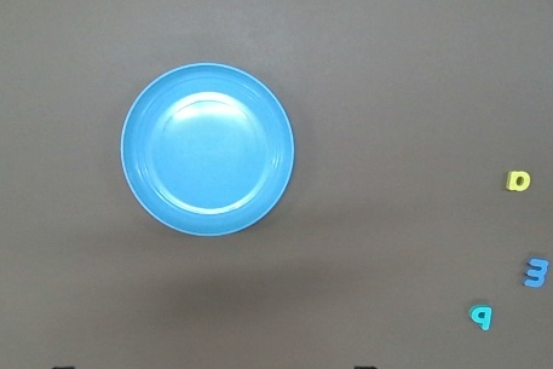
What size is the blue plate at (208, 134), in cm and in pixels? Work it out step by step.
Physical span ≈ 19.7 cm
Opposite edges: (207, 63), (207, 235)
Span in the image = 235 - 63 = 172 px
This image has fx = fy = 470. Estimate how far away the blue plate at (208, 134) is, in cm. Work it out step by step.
Depth = focal length × physical span / span in the image = 470 × 19.7 / 172 = 53.8 cm
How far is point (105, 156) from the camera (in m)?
0.56
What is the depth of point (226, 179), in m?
0.56
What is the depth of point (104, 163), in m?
0.56
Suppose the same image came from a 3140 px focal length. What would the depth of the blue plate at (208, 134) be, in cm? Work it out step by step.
Depth = focal length × physical span / span in the image = 3140 × 19.7 / 172 = 359.6 cm
